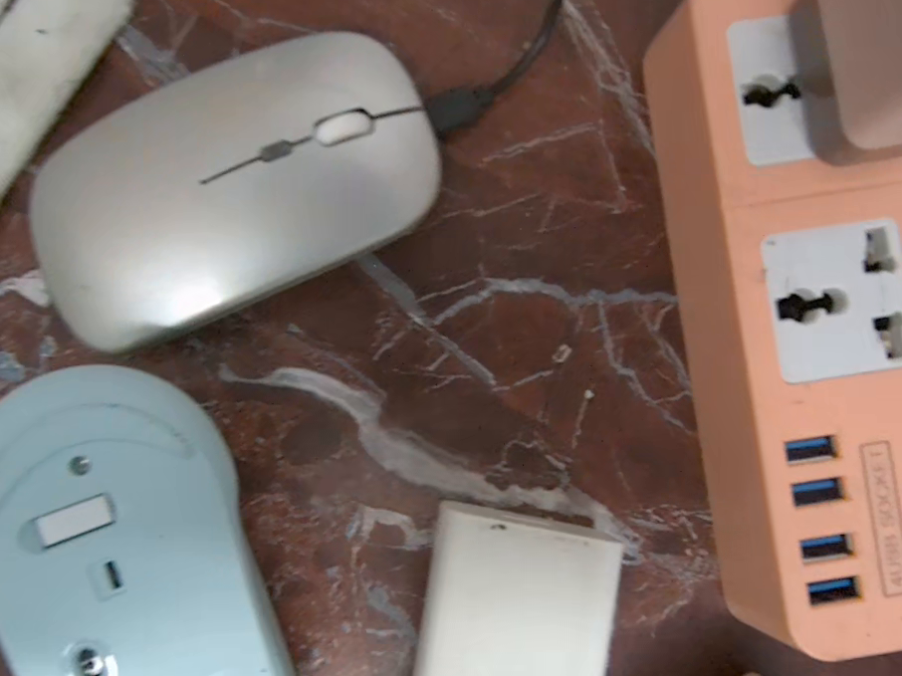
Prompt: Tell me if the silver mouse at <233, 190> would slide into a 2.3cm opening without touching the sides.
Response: No

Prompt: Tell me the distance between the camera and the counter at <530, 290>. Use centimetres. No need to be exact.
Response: About 19cm

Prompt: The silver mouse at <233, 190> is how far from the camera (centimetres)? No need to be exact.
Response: About 17cm

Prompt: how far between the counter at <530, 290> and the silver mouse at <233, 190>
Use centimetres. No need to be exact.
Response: About 8cm

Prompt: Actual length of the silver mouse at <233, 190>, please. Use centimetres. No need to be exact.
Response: About 11cm

